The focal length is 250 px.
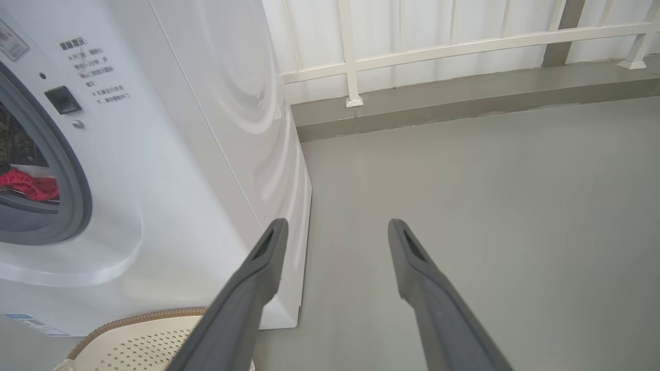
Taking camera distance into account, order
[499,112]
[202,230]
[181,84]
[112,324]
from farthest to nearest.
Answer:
[499,112]
[112,324]
[202,230]
[181,84]

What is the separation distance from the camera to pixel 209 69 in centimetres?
26.0

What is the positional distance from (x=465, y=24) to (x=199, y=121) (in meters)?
0.974

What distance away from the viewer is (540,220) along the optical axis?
1.743 feet

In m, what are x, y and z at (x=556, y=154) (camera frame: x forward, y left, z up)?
(0.653, -0.588, 0.072)

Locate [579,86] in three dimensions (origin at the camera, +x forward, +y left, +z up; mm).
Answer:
(787, -794, 307)

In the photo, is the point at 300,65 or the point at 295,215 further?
the point at 300,65

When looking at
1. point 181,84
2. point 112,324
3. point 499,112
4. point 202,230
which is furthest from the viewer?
point 499,112

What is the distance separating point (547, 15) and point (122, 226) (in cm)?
128.0

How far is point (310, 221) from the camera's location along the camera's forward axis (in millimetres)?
658

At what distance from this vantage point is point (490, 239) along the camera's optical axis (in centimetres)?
52.3

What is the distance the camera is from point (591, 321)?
384 mm

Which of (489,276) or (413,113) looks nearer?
(489,276)

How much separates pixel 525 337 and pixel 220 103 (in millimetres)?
550

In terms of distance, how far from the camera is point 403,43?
2.914ft

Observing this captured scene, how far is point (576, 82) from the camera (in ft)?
2.655

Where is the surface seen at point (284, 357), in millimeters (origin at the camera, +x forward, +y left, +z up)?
(437, 81, -306)

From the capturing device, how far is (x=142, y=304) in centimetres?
39.5

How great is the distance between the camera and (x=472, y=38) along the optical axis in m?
0.883

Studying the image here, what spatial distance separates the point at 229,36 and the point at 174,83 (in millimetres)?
144

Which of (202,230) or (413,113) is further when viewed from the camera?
(413,113)

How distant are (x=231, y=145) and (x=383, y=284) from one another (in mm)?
388

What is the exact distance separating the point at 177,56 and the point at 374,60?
2.606ft
